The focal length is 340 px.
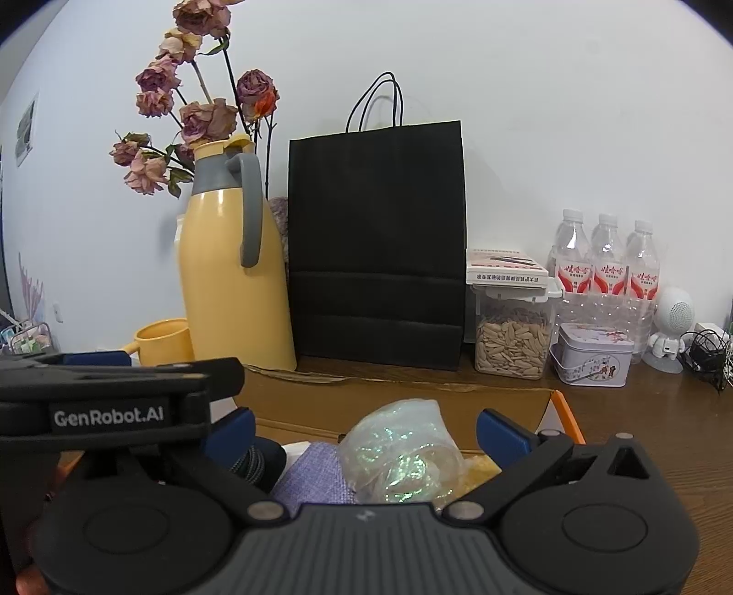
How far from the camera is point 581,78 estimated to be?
346 millimetres

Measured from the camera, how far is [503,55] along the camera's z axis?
14.80 inches

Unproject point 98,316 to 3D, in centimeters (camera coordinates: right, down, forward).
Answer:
(-92.9, -5.0, 90.7)

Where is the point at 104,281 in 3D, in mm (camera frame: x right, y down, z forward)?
(-836, -157, 838)

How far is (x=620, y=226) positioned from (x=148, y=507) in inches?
23.78

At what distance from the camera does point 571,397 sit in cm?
36.3

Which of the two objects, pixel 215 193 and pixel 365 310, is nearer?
pixel 215 193

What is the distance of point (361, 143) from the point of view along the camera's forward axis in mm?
409

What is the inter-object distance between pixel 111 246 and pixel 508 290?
3.382 ft

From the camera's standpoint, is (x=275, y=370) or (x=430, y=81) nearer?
(x=275, y=370)

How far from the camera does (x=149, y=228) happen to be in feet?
2.317

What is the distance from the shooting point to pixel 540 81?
37.5cm

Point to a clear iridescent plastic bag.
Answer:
[403, 453]

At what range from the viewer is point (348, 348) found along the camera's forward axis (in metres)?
0.494

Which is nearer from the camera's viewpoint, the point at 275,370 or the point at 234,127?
the point at 275,370

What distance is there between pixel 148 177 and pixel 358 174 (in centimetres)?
31.7

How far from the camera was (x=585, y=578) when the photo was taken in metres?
0.033

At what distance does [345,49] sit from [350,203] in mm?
321
